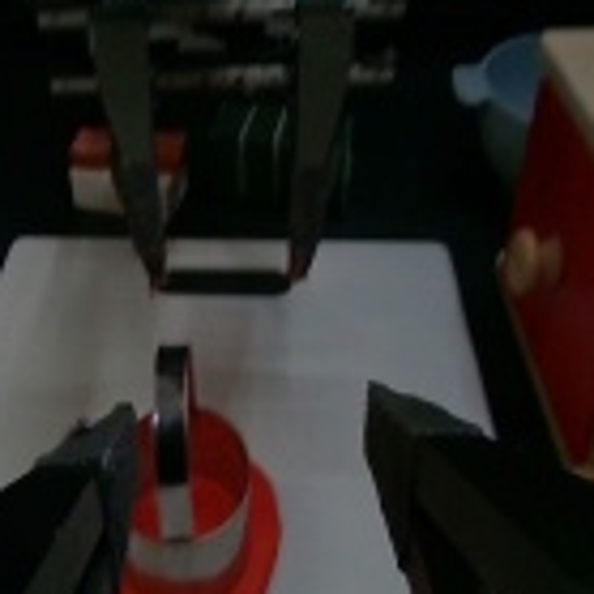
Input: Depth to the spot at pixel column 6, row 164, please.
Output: approximately 53.4cm
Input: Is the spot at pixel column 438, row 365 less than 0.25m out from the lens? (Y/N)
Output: N
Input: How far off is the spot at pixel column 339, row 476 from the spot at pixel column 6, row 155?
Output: approximately 37.4cm
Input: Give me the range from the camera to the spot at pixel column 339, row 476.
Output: approximately 33.0cm
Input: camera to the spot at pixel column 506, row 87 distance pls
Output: approximately 52.0cm
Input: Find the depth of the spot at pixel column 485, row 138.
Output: approximately 50.7cm
